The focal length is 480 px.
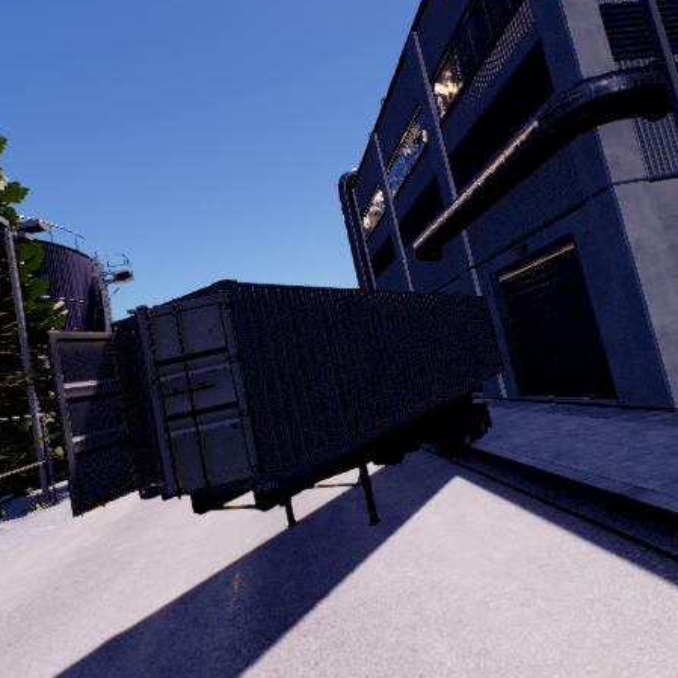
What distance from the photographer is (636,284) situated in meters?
10.4

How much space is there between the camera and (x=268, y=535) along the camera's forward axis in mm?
8482

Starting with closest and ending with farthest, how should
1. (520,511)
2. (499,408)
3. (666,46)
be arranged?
(520,511)
(666,46)
(499,408)

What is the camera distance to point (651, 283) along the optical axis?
10347 mm

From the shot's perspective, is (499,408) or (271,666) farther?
(499,408)

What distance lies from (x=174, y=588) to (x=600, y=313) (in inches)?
435

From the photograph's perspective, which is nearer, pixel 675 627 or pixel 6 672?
pixel 675 627

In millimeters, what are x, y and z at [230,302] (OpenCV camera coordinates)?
(-1241, -428, 5570)

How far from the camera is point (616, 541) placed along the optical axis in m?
5.36

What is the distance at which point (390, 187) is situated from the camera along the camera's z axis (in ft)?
87.5

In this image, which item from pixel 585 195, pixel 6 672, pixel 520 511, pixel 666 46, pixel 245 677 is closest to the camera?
pixel 245 677

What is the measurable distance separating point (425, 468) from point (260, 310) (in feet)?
20.5

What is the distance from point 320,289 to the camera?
286 inches

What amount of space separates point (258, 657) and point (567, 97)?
36.4 feet

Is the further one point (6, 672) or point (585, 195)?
point (585, 195)

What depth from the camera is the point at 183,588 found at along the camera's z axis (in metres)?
6.96

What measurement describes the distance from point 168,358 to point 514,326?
14094 mm

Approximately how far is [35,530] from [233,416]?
11.2 m

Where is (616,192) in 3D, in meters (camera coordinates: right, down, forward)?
(6.19, -3.27, 10.44)

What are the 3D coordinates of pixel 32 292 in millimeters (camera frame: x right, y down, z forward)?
(-12253, -1923, 19642)

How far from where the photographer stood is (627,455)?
293 inches

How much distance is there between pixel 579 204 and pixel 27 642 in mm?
13137

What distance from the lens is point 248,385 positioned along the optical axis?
18.1ft
